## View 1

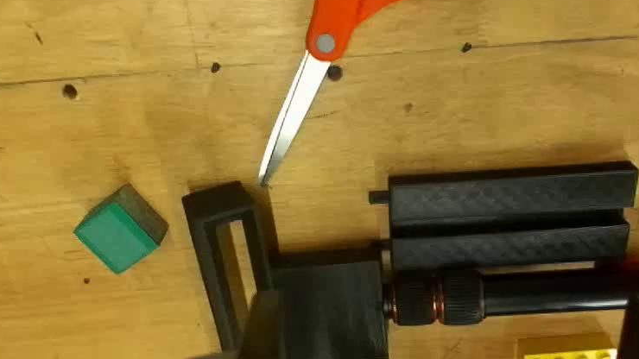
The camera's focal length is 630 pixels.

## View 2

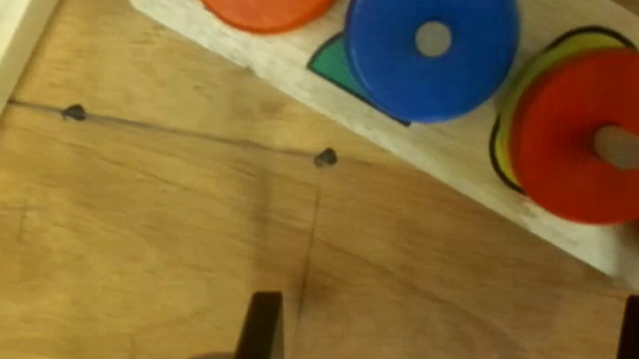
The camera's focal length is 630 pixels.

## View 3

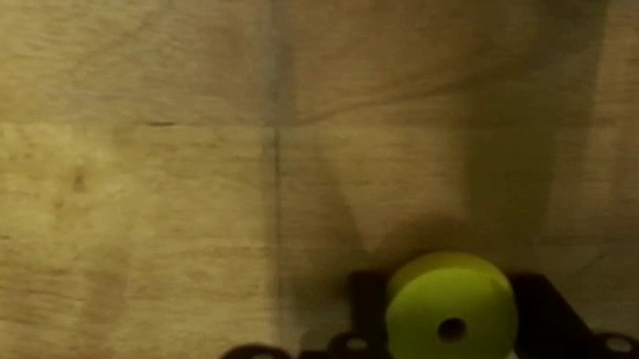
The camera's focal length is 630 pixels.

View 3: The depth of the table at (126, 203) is 16.2cm.
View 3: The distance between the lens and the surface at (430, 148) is 15.6cm.
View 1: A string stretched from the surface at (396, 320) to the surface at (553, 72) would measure 18.3cm.
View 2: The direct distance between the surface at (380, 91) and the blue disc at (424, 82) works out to 1.0cm.
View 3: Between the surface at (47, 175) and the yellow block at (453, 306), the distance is 10.6cm.
